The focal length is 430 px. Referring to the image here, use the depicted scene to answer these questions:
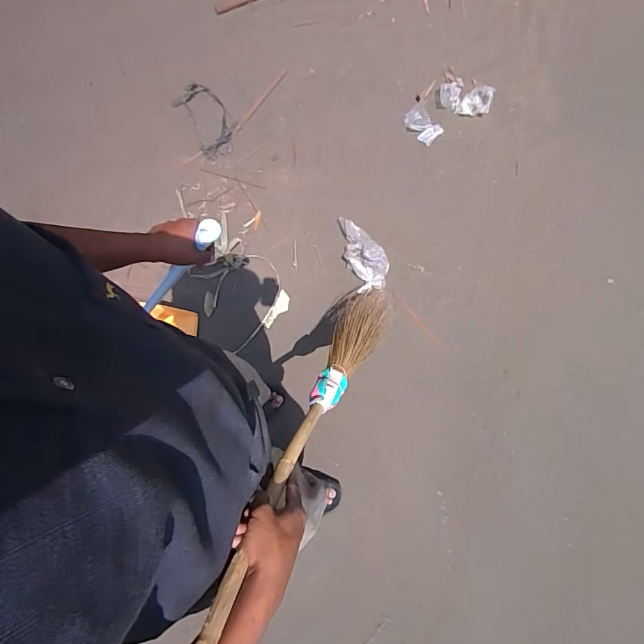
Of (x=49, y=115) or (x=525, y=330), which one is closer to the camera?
(x=525, y=330)

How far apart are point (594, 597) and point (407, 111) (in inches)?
73.40

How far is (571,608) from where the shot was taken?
55.82 inches

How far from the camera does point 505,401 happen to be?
140.6 centimetres

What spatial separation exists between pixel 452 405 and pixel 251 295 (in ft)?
2.633

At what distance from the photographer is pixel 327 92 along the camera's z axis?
1718 millimetres

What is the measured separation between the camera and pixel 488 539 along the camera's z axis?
1327 millimetres

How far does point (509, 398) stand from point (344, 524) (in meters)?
0.697

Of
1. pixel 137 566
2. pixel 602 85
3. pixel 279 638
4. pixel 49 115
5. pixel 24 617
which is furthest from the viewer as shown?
pixel 49 115

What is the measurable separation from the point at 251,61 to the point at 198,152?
1.479 feet

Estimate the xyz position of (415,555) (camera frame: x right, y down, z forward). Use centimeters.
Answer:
(30.0, 75.3, 137.8)

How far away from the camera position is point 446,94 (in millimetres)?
1650

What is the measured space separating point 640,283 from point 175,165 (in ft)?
5.832

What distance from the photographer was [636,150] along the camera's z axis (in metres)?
1.508

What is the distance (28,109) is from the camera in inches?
70.47

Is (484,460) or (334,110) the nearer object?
(484,460)

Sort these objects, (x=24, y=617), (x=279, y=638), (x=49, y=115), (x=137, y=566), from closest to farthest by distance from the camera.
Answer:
(x=24, y=617) < (x=137, y=566) < (x=279, y=638) < (x=49, y=115)

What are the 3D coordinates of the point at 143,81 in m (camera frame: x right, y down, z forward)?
(-0.760, -1.024, 1.815)

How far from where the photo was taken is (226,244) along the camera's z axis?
61.99 inches

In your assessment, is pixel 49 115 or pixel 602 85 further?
pixel 49 115

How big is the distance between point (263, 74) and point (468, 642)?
7.235ft

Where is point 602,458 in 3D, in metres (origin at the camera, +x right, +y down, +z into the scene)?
(0.995, 0.483, 1.514)

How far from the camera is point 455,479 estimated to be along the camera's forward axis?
1.392m
